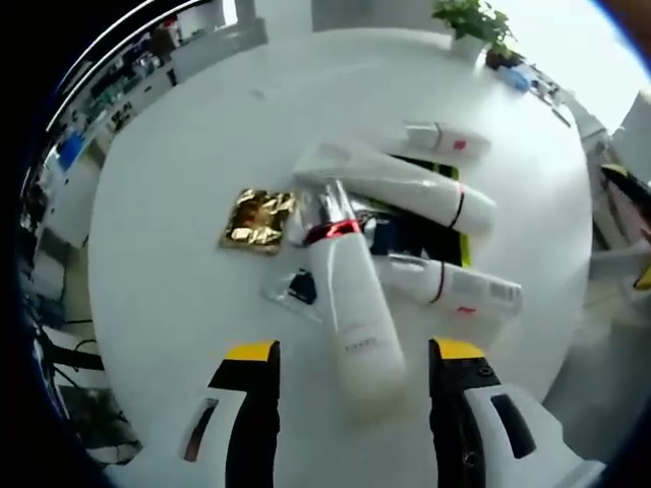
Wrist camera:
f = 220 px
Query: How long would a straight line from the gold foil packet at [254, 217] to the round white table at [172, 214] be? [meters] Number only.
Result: 0.121
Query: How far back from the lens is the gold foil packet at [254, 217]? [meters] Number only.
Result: 0.185
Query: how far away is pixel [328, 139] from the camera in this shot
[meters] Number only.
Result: 0.228
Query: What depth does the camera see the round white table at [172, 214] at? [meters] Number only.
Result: 0.190
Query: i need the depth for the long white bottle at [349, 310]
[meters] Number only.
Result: 0.118
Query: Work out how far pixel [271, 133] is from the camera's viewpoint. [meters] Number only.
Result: 0.236
